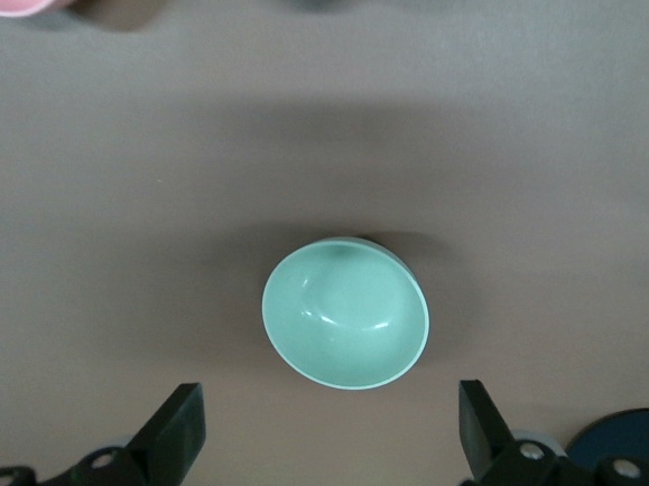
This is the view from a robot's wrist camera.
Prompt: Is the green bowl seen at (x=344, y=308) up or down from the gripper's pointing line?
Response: down

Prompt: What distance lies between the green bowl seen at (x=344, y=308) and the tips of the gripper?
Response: approx. 233 mm

